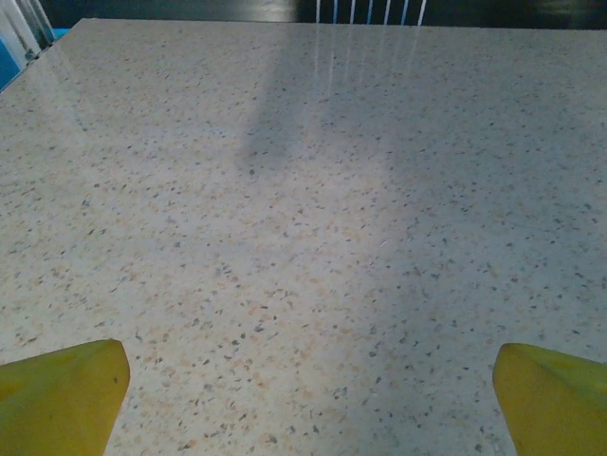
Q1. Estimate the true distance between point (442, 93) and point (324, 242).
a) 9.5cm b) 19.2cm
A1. b

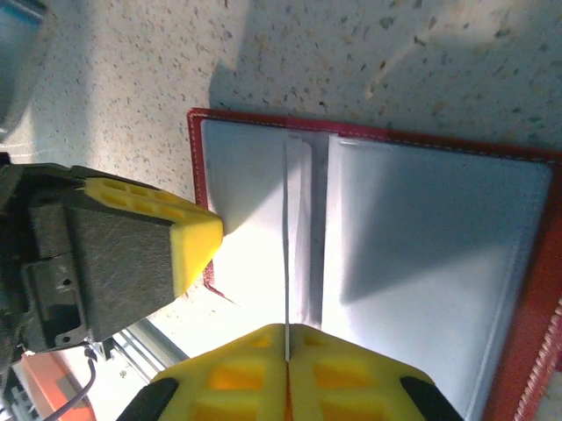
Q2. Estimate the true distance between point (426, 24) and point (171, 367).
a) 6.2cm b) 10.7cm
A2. b

